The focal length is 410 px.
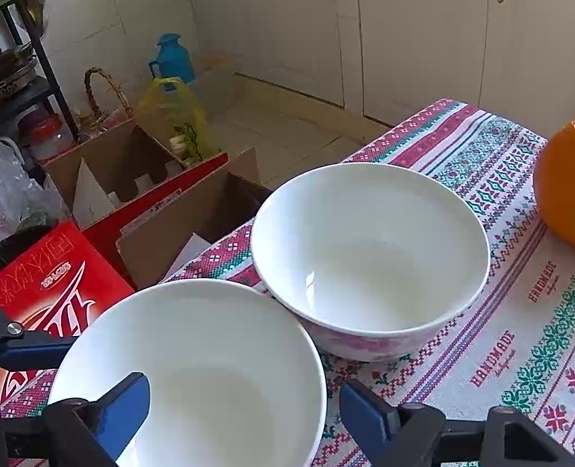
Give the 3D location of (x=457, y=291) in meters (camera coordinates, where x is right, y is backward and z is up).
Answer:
(0.080, -0.182, -0.025)

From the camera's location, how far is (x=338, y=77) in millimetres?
1261

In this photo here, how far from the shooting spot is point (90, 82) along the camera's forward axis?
4.410ft

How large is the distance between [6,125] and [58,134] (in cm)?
22.0

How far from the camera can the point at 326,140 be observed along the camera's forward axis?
4.542 feet

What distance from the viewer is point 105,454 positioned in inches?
2.47

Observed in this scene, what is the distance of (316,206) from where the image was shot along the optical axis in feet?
0.730

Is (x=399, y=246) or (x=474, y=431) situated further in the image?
(x=399, y=246)

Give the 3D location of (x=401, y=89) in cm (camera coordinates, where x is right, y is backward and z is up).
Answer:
(32.9, -110.3, 41.6)

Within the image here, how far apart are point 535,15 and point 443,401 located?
887 mm

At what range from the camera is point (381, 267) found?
0.235 meters

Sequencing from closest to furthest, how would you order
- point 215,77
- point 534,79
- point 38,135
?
point 534,79 < point 38,135 < point 215,77

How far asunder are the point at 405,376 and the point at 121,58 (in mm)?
1616

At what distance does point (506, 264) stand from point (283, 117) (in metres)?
1.377

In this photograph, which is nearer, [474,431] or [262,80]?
[474,431]

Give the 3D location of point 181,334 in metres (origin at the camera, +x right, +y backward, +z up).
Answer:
(-0.047, -0.178, -0.045)

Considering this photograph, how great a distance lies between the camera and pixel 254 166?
0.731 metres

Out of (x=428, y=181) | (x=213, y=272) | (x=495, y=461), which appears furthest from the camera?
(x=213, y=272)

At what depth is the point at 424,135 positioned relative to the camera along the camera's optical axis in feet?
1.118

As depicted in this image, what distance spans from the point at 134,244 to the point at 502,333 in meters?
0.548

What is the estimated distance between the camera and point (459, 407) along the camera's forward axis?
17.7 cm

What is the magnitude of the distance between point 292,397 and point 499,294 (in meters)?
0.150
